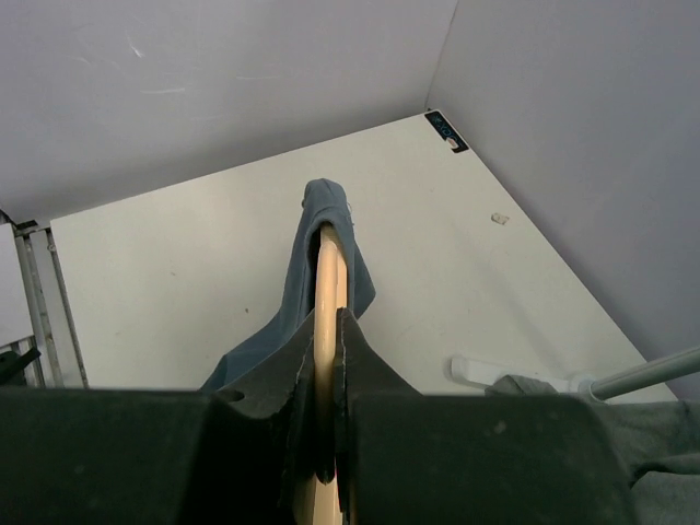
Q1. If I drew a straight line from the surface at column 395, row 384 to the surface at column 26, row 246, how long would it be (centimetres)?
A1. 71.1 centimeters.

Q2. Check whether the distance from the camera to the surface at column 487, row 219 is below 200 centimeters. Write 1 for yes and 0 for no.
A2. 1

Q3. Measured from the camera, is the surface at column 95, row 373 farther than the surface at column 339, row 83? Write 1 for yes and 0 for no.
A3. 0

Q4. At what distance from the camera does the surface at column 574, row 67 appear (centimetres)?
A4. 57.0 centimeters.

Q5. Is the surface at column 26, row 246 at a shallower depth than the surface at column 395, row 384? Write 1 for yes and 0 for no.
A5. 0

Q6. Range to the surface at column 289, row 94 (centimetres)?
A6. 68.4 centimeters.

